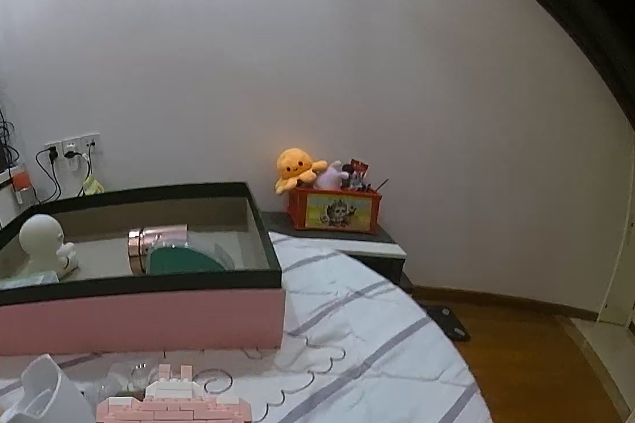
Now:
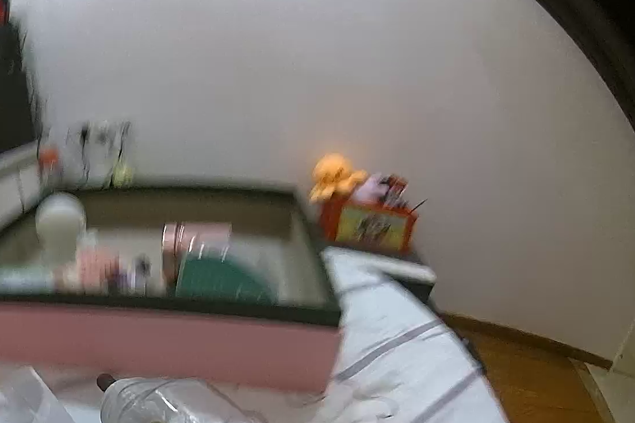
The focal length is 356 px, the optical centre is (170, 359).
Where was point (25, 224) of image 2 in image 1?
[7, 236]
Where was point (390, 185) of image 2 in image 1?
[351, 171]
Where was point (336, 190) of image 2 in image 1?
[300, 180]
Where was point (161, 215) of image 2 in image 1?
[127, 224]
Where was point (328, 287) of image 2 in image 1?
[273, 255]
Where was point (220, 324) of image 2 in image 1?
[180, 296]
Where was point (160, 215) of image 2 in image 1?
[126, 225]
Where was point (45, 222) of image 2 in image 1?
[27, 229]
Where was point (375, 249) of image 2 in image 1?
[343, 233]
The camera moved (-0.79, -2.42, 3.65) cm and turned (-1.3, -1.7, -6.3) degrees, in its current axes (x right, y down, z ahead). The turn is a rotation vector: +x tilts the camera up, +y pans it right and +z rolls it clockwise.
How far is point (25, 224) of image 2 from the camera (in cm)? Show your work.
In image 1: (7, 236)
Lens distortion: too large to triangulate
Depth by eye: about 31.9 cm
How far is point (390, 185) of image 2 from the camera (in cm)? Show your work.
In image 1: (351, 171)
Lens distortion: too large to triangulate
Depth by eye: about 98.5 cm
